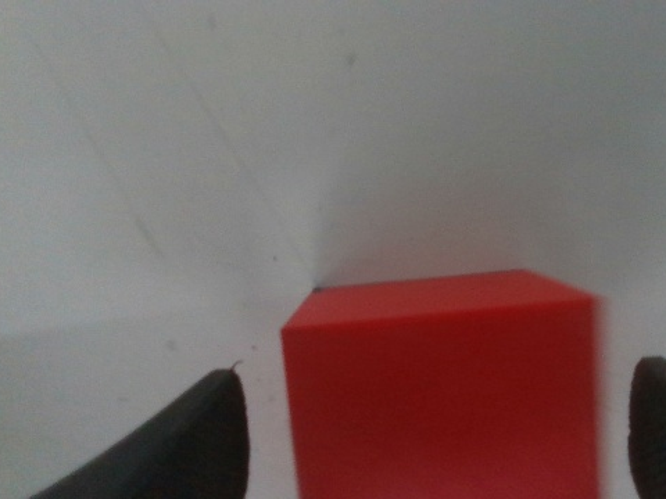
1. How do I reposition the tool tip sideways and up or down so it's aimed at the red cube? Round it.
0.00 m left, 0.01 m up.
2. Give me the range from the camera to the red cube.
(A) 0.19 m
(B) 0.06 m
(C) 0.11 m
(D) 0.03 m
(C)
